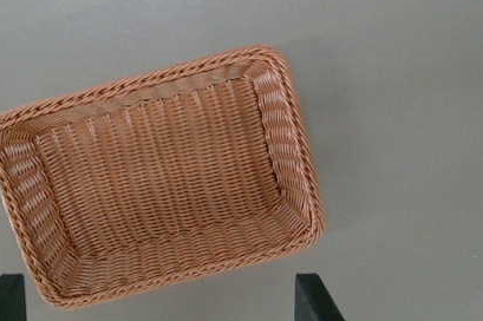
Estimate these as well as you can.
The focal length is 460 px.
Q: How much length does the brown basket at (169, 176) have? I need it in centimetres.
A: 34.4 centimetres
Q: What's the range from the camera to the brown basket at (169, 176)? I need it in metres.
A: 0.568 metres
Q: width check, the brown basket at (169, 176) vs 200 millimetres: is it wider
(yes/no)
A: Yes
